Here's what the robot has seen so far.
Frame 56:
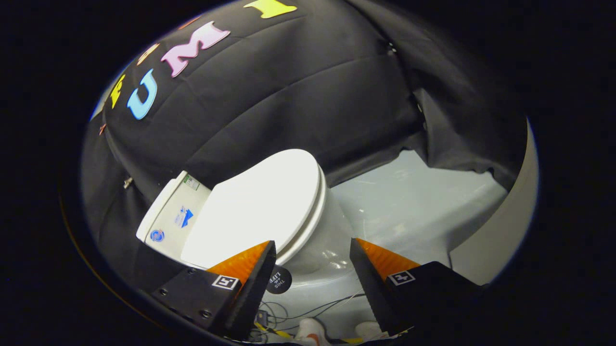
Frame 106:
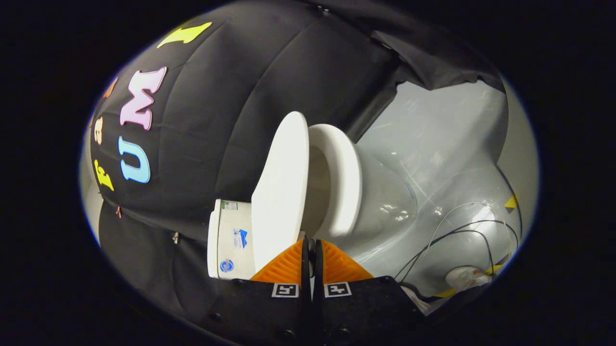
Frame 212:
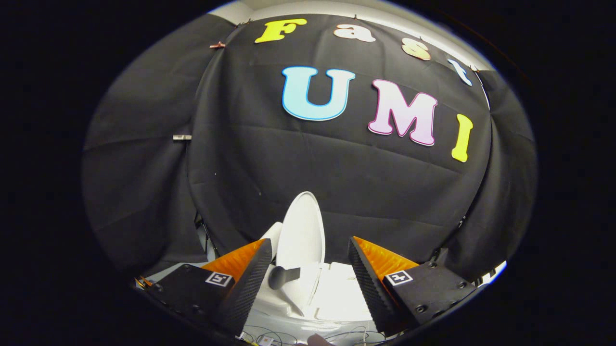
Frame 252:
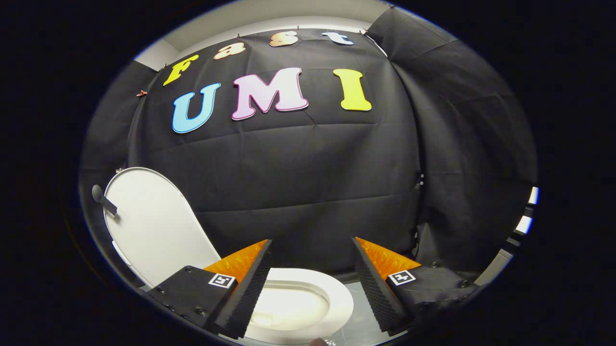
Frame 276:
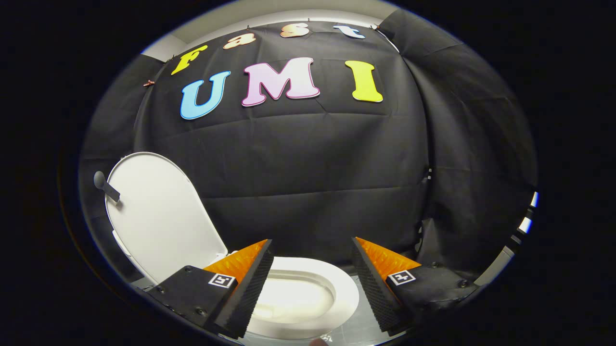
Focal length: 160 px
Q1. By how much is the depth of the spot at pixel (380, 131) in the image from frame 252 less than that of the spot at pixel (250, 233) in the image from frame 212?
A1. 0.208m

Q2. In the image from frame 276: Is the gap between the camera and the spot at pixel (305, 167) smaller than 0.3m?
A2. no

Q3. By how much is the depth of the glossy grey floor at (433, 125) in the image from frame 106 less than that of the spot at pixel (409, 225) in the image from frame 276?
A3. 0.262m

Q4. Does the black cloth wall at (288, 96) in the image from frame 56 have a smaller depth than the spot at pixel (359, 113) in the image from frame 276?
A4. yes

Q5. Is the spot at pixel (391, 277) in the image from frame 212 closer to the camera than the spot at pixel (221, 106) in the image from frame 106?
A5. yes

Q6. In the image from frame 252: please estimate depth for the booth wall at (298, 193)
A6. 0.662m

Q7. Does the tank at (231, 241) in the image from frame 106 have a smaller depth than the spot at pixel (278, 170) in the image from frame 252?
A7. yes

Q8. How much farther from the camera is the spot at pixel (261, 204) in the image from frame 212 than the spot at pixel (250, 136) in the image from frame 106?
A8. 0.172m

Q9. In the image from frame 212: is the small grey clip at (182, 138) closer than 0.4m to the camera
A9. no

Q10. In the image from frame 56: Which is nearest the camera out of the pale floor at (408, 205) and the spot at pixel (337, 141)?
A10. the pale floor at (408, 205)

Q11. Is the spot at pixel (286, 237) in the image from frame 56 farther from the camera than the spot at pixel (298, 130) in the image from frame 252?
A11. no

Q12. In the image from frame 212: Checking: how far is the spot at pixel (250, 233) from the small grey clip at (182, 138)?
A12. 0.773m

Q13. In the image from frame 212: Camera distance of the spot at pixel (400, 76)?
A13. 0.522m

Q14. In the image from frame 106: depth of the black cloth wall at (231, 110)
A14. 0.524m

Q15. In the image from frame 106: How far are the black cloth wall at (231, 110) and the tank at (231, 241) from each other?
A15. 0.564m

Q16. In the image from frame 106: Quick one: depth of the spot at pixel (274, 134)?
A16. 0.663m

